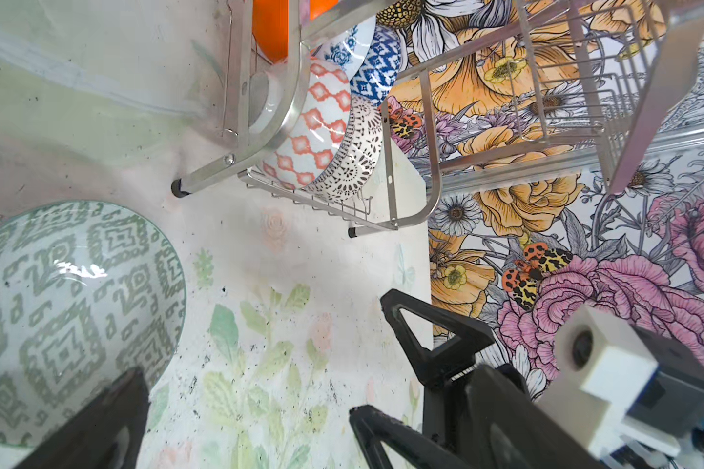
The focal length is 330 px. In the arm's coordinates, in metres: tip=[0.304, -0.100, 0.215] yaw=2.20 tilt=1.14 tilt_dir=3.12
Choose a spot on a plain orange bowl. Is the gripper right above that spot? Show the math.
Plain orange bowl: at (275, 11)
Going straight down, the gripper lands at: (59, 356)
Gap right in the picture: about 0.081 m
Gap up in the picture: about 0.265 m
Picture right, in the arm's axes = (cos(yaw), sin(yaw)) = (cos(2.20), sin(2.20)) = (-0.589, 0.808)
Picture up, in the arm's axes = (-sin(yaw), cos(yaw)) = (-0.808, -0.589)
Move = gap right * picture right + gap up * picture up = 0.081 * (-0.589, 0.808) + 0.265 * (-0.808, -0.589) = (-0.262, -0.091) m
New position = tip + move = (0.304, -0.100) + (-0.262, -0.091) = (0.042, -0.191) m
Distance to move = sqrt((-0.262)^2 + (-0.091)^2) = 0.277 m
Lined up (within 0.02 m)? 0.277 >= 0.02, so no
